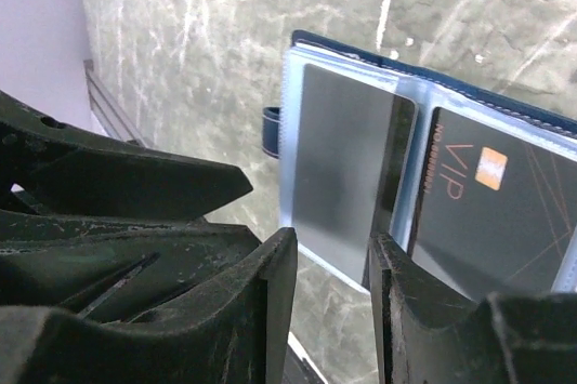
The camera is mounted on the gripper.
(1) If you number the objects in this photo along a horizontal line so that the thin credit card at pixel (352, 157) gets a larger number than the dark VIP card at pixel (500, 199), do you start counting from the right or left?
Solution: Right
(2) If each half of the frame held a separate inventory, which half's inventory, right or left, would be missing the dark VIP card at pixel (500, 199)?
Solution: Left
